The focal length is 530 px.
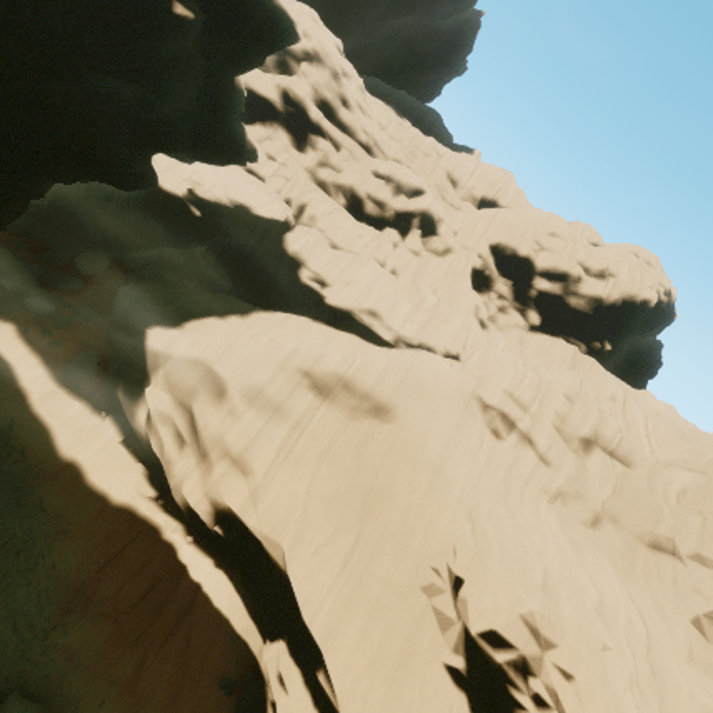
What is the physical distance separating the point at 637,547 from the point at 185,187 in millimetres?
25730

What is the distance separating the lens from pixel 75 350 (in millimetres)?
27020

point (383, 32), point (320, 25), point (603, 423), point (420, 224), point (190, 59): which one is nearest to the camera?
point (190, 59)

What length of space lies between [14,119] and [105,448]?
16082 mm

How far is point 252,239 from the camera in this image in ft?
102

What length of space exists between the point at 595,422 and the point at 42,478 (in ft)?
77.2

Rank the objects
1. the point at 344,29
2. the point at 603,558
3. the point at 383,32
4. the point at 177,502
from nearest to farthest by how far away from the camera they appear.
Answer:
the point at 603,558, the point at 177,502, the point at 344,29, the point at 383,32

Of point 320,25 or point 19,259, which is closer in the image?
point 19,259

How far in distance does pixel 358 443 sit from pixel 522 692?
33.3 feet

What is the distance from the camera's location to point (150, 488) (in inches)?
915

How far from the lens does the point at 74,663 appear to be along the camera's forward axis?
56.1 feet

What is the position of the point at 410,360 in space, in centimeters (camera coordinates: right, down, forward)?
(255, 9, 2494)

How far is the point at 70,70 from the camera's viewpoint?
38.5ft

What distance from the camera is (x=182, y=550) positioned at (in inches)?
851

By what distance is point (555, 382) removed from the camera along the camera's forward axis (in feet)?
81.6

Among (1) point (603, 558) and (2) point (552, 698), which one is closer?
(2) point (552, 698)

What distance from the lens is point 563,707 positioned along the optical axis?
15613 millimetres

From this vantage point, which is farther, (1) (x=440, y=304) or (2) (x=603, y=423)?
(1) (x=440, y=304)

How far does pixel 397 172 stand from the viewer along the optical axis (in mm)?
36099

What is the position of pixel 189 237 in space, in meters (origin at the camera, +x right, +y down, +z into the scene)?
(-9.13, -6.62, 28.82)

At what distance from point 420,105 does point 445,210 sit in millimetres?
21205

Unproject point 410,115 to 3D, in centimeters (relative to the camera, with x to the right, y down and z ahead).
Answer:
(591, -2628, 5595)

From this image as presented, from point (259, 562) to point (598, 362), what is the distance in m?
28.9
